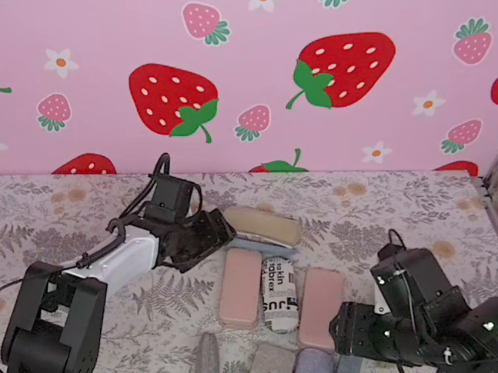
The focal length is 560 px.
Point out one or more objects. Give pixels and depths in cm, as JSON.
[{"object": "closed pink glasses case", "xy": [241, 278], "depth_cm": 106.2}]
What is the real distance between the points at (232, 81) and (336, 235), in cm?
37.2
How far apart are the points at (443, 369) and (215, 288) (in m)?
0.559
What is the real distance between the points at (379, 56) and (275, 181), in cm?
33.3
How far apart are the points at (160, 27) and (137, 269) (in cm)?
48.1
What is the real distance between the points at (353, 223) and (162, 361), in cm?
49.9
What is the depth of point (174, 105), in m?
1.120
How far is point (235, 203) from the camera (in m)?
1.206
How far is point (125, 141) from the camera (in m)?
1.184
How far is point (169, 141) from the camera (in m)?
1.192
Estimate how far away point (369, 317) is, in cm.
69.7
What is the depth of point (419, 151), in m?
1.219
